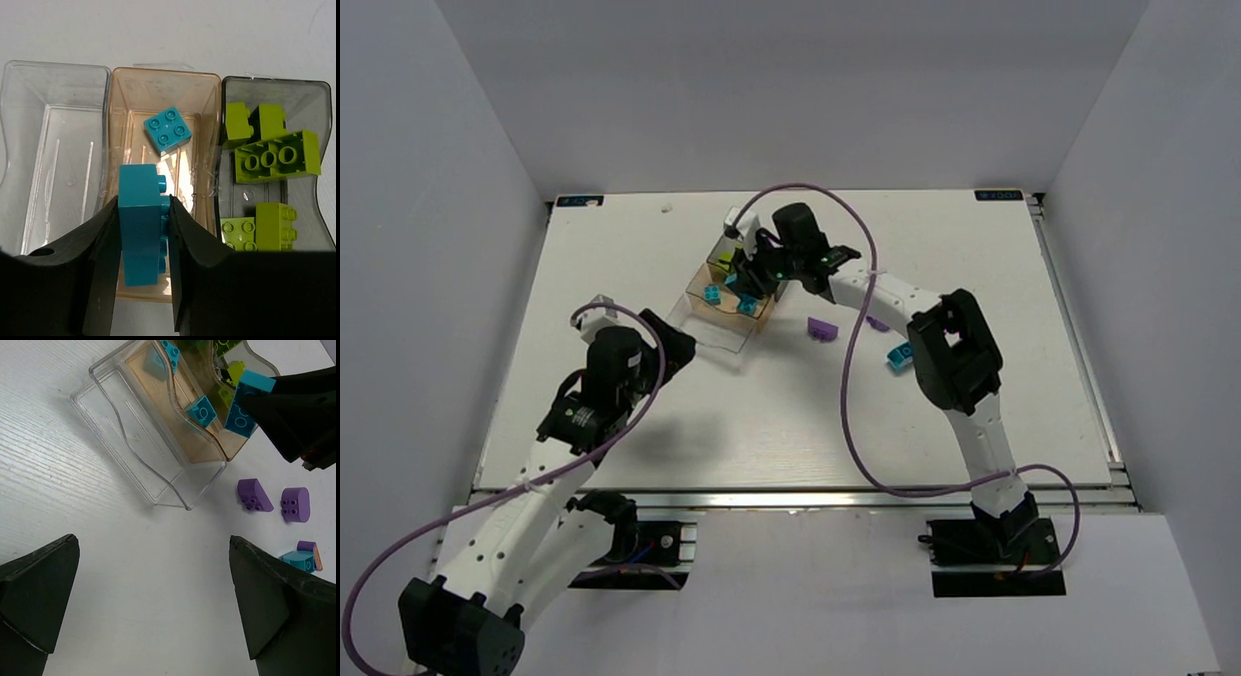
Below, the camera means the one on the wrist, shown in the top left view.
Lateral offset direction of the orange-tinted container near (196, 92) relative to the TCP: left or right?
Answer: For the orange-tinted container near (196, 92), it's right.
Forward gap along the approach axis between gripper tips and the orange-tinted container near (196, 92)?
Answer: Something like 109 mm.
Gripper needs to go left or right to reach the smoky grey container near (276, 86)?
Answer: The smoky grey container near (276, 86)? right.
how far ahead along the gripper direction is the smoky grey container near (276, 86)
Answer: That'd be 98 mm.
